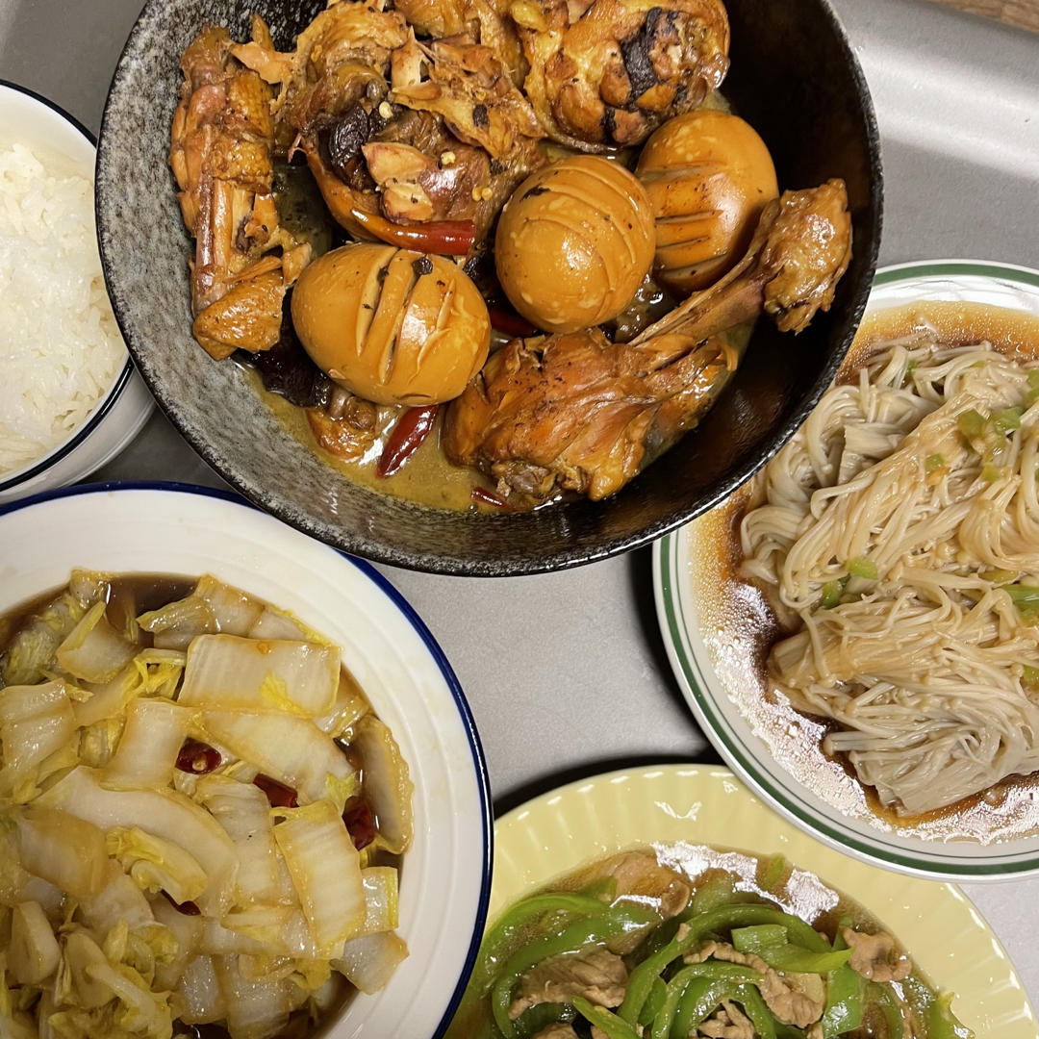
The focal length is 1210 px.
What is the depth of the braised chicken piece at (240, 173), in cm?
32.8
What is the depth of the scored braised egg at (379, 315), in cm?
32.1
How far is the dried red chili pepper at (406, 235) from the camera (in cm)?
33.1
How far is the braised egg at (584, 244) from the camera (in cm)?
32.2
